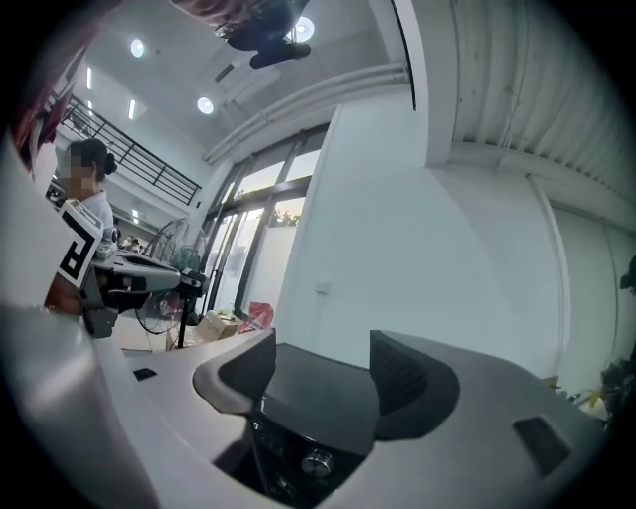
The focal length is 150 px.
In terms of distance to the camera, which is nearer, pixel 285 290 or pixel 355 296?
pixel 355 296

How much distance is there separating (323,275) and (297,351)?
597mm

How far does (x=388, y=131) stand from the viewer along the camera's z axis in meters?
1.421

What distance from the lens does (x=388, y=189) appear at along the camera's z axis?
118.6 centimetres

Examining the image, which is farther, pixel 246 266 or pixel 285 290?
pixel 246 266

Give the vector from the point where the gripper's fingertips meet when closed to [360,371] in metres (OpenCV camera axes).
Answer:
(0.187, 0.482, 0.483)

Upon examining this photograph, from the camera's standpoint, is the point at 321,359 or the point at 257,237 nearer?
the point at 321,359

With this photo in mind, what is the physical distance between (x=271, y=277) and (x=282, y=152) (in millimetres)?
2865

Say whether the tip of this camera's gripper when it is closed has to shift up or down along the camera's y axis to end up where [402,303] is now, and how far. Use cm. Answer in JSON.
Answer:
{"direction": "down", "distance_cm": 25.1}

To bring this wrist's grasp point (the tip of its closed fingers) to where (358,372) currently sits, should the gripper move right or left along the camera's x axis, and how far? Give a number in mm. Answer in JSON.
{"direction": "right", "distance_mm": 174}

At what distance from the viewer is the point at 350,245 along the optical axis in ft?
3.844

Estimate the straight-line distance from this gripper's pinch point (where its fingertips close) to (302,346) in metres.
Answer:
1.164

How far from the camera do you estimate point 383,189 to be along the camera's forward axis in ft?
3.961

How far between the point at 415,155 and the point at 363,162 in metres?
0.546

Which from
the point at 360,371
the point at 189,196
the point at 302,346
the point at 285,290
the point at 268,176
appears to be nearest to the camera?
the point at 360,371

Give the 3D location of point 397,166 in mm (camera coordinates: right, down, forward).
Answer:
(723, -873, 1220)

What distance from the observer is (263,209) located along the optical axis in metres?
2.326

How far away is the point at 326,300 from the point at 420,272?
702mm

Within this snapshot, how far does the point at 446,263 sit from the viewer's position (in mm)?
835

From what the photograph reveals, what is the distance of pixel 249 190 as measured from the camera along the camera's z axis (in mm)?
2809

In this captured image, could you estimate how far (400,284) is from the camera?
0.927 metres

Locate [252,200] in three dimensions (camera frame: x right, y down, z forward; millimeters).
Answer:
(-1266, -1046, 2504)

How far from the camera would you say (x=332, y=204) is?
1.377m

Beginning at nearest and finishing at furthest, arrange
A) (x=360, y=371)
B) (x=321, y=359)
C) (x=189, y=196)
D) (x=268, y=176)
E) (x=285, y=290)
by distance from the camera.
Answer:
1. (x=360, y=371)
2. (x=321, y=359)
3. (x=285, y=290)
4. (x=268, y=176)
5. (x=189, y=196)

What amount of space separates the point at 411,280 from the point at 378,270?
0.789 ft

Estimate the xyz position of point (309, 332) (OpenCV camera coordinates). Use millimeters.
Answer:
(-95, 581, 1079)

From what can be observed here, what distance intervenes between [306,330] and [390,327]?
2.020 feet
